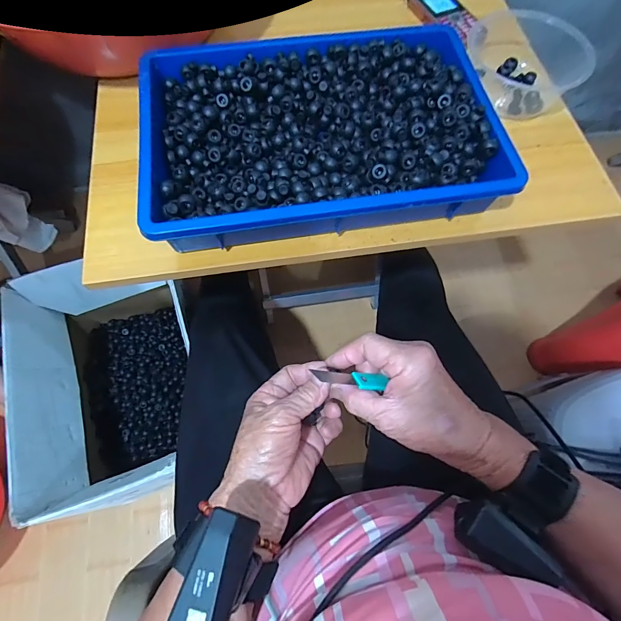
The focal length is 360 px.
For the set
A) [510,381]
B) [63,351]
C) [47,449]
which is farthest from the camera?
[510,381]

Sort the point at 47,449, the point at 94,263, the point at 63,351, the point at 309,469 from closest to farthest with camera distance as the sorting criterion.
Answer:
the point at 309,469
the point at 94,263
the point at 47,449
the point at 63,351

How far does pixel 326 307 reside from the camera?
0.92 meters

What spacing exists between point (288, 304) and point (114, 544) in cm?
59.6

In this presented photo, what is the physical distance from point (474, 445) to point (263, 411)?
6.51 inches

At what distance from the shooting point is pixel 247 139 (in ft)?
1.31

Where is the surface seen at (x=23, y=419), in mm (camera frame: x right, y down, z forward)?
(-432, 164, 538)

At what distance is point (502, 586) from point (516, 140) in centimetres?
46.6

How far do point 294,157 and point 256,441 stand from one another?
287 mm

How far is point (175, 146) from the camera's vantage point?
39.0 centimetres

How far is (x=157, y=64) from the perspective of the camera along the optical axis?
41.0 cm

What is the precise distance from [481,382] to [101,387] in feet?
2.39

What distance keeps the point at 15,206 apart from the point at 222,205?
0.47 metres

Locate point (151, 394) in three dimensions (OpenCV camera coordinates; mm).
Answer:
(-336, 177, 753)

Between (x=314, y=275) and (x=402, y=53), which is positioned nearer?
(x=402, y=53)

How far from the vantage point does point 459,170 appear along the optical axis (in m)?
0.37

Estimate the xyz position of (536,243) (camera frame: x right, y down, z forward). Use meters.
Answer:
(0.633, -0.187, 1.004)

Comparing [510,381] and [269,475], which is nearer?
[269,475]

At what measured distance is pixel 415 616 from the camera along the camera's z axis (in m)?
0.21

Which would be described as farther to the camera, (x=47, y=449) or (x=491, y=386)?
(x=47, y=449)

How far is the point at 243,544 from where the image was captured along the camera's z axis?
0.22 metres

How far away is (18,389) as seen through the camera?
0.55 m

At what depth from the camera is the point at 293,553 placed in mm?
308
